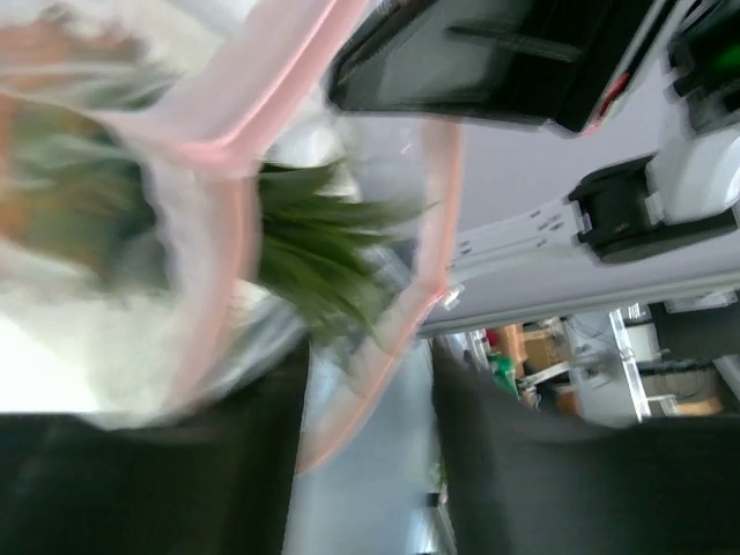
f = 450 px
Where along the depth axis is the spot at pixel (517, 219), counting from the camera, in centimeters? ~53.5cm
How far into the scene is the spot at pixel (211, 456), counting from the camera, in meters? ~0.061m
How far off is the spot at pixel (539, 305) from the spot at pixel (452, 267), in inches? ~16.5in
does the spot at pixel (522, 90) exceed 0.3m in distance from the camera No
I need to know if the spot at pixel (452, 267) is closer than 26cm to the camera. No
